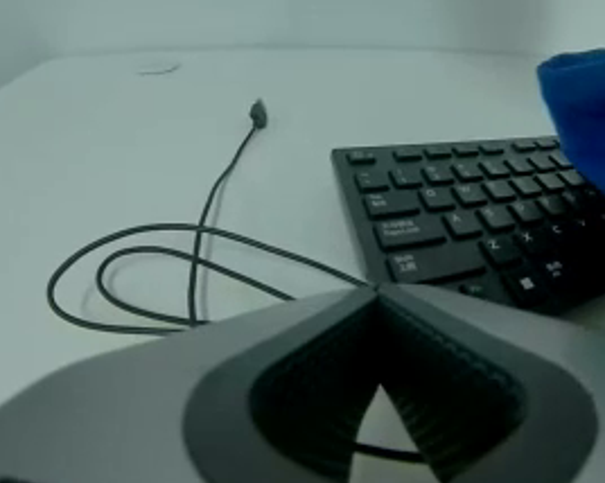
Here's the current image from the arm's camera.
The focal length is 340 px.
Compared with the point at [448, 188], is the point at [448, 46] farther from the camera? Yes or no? Yes
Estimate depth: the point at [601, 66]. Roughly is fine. 85 mm
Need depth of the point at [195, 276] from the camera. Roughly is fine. 162 mm
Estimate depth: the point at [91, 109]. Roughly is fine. 297 mm
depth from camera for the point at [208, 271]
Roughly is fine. 166 mm
